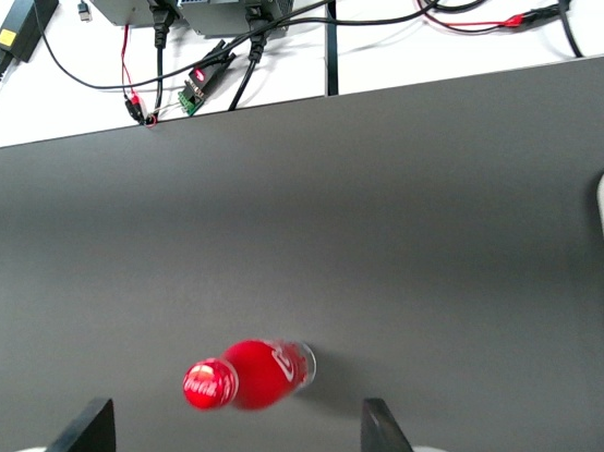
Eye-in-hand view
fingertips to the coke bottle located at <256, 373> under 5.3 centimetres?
no
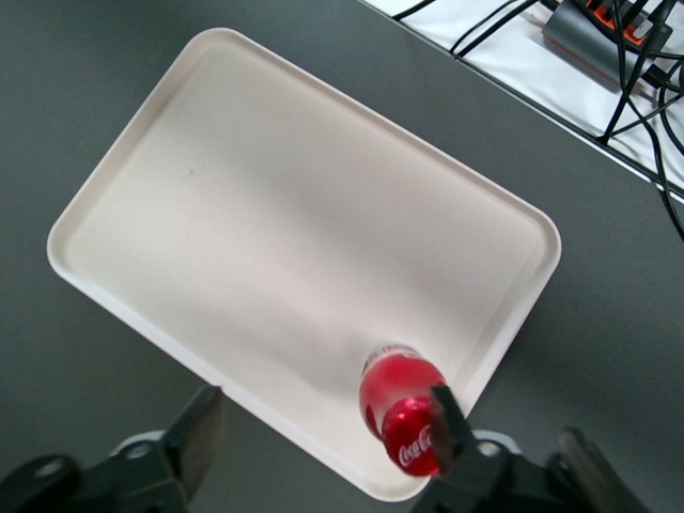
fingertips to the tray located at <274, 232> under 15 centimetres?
no
